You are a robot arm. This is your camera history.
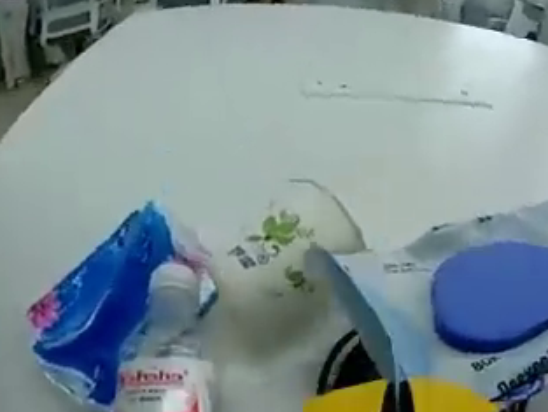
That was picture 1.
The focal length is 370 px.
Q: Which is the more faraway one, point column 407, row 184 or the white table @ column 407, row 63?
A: Looking at point column 407, row 184 and the white table @ column 407, row 63, the one further back is the white table @ column 407, row 63.
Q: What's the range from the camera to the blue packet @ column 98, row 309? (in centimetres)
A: In this image, the depth of the blue packet @ column 98, row 309 is roughly 20.5 cm.
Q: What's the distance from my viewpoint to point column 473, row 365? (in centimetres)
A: The range from the camera to point column 473, row 365 is 12.3 cm.
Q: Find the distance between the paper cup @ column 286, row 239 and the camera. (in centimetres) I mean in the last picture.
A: From where the picture was taken, the paper cup @ column 286, row 239 is about 20.3 cm away.
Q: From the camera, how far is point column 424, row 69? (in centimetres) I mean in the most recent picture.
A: Looking through the camera, point column 424, row 69 is about 57.3 cm away.
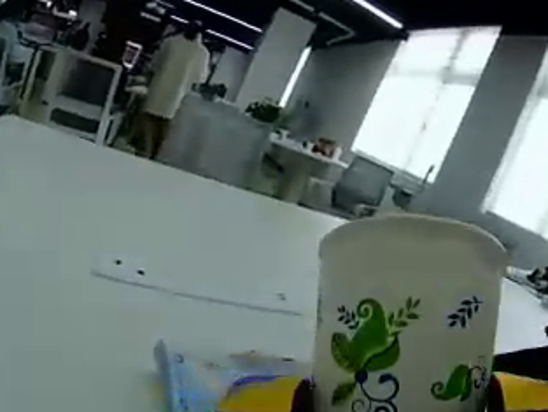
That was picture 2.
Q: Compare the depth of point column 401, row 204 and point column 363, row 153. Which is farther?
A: Between point column 401, row 204 and point column 363, row 153, the object deeper in the scene is point column 363, row 153.
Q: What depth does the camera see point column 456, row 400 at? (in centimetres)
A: Point column 456, row 400 appears at a camera distance of 8.1 cm.
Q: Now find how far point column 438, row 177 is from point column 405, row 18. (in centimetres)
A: Point column 405, row 18 and point column 438, row 177 sit about 247.7 cm from each other.
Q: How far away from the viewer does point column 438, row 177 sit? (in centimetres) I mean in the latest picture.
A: From the lens, point column 438, row 177 is about 309.9 cm away.
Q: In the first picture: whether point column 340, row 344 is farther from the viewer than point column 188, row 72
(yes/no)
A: No.
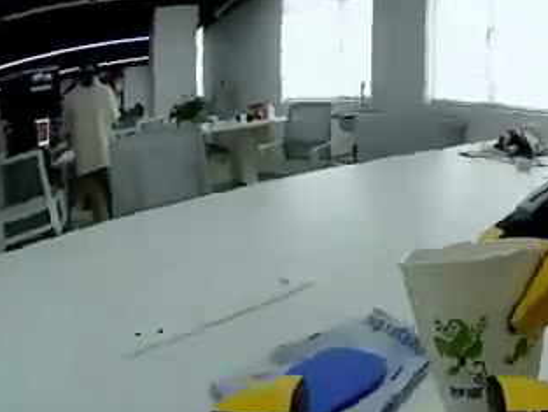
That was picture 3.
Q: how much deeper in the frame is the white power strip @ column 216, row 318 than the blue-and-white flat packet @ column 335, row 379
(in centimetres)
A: The additional distance from the camera to the white power strip @ column 216, row 318, beyond the blue-and-white flat packet @ column 335, row 379, is 15.3 cm.
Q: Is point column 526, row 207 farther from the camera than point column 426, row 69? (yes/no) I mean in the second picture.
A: No.
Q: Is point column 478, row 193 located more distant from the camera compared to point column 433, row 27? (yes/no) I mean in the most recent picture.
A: No.
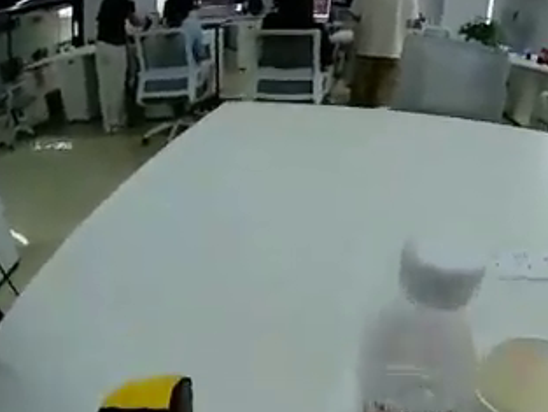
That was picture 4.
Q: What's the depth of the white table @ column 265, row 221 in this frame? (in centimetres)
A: Along the camera's viewing axis, the white table @ column 265, row 221 is 46.8 cm out.
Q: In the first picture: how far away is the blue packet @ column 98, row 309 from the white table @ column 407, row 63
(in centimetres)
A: The segment joining the white table @ column 407, row 63 and the blue packet @ column 98, row 309 has a length of 59.5 cm.
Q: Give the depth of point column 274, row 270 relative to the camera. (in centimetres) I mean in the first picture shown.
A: The camera is separated from point column 274, row 270 by 19.6 cm.
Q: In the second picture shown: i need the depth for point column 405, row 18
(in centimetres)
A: Measured from the camera, point column 405, row 18 is 418.9 cm away.
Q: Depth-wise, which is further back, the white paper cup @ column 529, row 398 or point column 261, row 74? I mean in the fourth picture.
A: Looking at the white paper cup @ column 529, row 398 and point column 261, row 74, the one further back is point column 261, row 74.
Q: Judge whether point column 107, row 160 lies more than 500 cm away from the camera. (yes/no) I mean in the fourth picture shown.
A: No.
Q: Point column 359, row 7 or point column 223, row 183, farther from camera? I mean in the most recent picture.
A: Between point column 359, row 7 and point column 223, row 183, the object deeper in the scene is point column 359, row 7.
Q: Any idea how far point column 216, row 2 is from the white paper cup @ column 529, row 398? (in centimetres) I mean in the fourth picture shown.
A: Between point column 216, row 2 and the white paper cup @ column 529, row 398, the distance is 366.2 cm.
